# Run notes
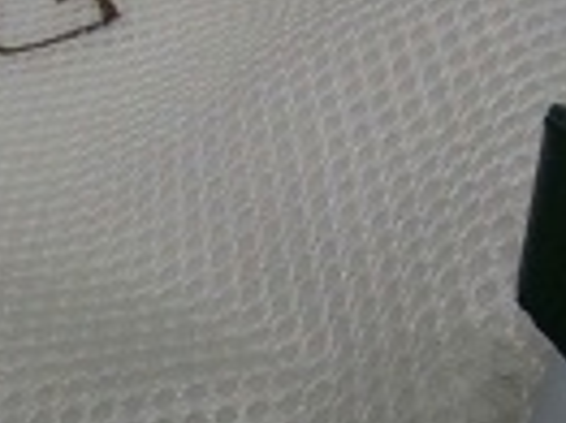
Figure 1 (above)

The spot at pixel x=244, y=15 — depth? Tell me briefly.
Approximately 18.7cm.

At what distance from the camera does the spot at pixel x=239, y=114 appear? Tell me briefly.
Roughly 16.0cm from the viewpoint.

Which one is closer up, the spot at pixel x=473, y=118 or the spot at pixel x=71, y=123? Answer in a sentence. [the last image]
That would be the spot at pixel x=473, y=118.

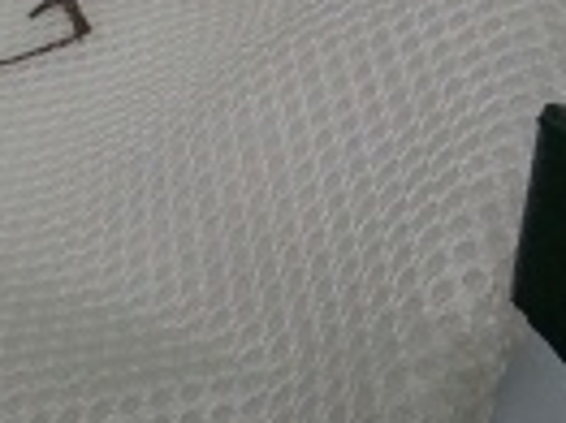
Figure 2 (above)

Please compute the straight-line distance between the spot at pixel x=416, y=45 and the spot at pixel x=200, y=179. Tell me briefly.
About 4.1cm apart.

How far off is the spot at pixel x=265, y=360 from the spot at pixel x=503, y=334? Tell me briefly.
Around 3.4cm.

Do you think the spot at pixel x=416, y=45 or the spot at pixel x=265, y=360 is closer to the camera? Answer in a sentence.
That would be the spot at pixel x=265, y=360.

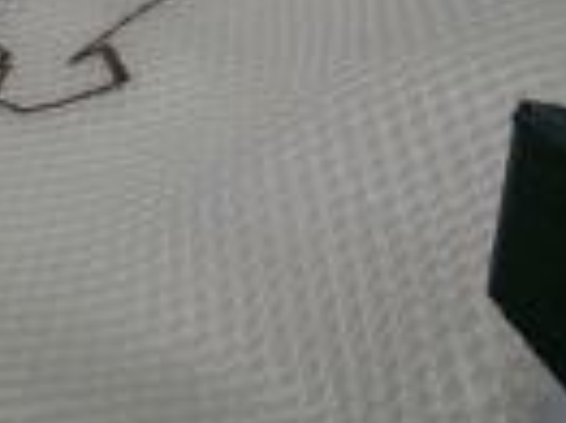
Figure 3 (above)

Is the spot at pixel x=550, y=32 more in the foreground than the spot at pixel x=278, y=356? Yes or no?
No.

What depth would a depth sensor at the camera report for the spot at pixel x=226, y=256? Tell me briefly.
16.1cm.

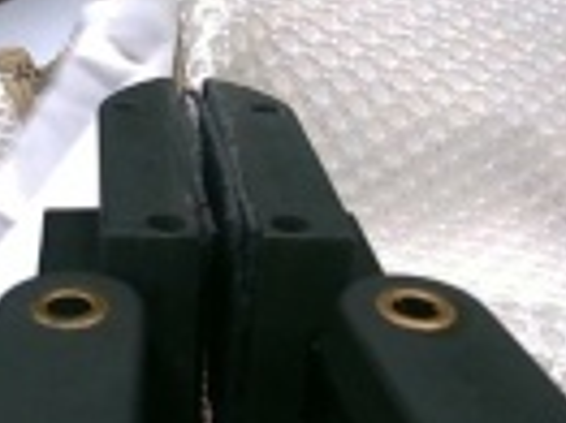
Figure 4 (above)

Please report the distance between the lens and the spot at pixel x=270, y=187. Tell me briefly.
Roughly 8.4cm from the viewpoint.

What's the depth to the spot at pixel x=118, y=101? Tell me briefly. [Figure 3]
Around 19.4cm.

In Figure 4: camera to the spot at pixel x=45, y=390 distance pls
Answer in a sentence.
That's 6.2cm.

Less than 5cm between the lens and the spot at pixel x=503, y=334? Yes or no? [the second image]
No.

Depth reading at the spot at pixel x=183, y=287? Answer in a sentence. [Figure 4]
I'd say 8.0cm.

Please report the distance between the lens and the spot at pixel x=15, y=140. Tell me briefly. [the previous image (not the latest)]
Estimated at 18.7cm.

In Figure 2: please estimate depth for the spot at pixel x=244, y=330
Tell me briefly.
Roughly 13.7cm.

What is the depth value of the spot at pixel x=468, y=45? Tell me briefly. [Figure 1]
About 15.2cm from the camera.

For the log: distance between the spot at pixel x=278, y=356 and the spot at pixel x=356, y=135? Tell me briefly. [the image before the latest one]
Around 4.3cm.

